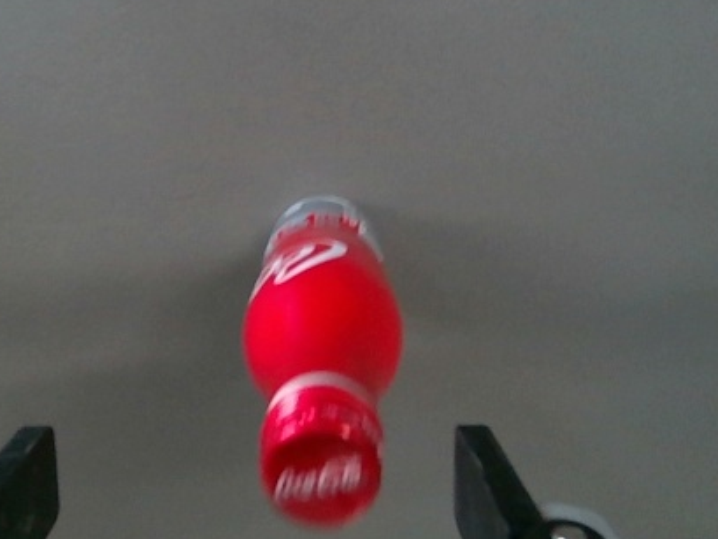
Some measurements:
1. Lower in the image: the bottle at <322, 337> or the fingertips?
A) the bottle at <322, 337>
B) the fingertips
B) the fingertips
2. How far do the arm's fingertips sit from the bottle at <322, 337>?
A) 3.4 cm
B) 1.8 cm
A) 3.4 cm
